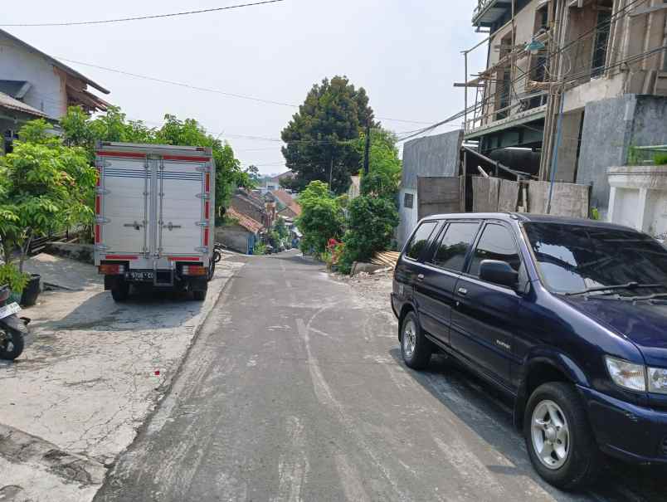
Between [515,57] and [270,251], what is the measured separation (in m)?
45.0

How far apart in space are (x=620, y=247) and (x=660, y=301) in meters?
0.88

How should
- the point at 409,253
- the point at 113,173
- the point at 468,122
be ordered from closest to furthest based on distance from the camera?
the point at 409,253, the point at 113,173, the point at 468,122

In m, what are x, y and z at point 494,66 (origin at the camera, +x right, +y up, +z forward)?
(6.05, 6.94, 20.19)

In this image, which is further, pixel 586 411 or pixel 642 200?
pixel 642 200

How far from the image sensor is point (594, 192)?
9.88 metres

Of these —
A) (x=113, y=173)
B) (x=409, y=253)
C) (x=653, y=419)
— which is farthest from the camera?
(x=113, y=173)

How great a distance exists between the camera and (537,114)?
1538 centimetres

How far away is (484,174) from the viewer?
14906 mm

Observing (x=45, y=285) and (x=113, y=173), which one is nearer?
(x=113, y=173)

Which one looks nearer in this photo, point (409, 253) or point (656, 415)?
point (656, 415)

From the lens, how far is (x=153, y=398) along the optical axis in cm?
552

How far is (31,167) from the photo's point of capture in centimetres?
826

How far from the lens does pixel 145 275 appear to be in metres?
10.1

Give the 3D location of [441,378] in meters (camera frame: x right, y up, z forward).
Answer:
(1.30, -1.54, 6.44)

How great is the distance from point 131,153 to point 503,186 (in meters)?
8.23

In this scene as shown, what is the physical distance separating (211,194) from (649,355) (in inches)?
341

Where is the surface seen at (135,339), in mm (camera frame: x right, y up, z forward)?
(-2946, -1322, 7977)

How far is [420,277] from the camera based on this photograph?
6547 millimetres

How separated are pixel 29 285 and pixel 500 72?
1939 cm

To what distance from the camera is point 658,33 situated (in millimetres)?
12469

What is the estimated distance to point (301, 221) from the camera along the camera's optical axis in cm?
3225

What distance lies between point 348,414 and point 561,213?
7033mm
